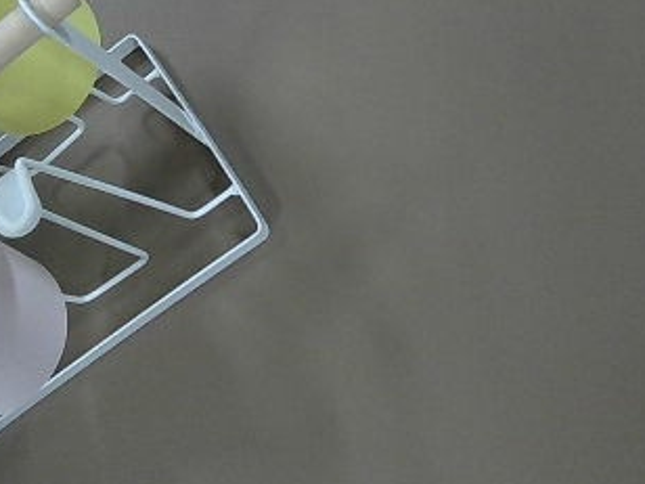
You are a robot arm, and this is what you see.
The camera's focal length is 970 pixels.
does the spot at (591, 22) exceed 20 centimetres in distance from the camera
1. No 2. Yes
2.

Could you estimate how far the spot at (145, 19) is from the camera?
1. 100 centimetres 2. 51 centimetres
2.

Please tell me the depth of the spot at (237, 72) as seen from the camera.
1. 20 centimetres 2. 31 centimetres 3. 50 centimetres
3.

As seen in the photo, which lies farther from the camera: the spot at (55, 338) or the spot at (166, 246)?
1. the spot at (55, 338) 2. the spot at (166, 246)
2.

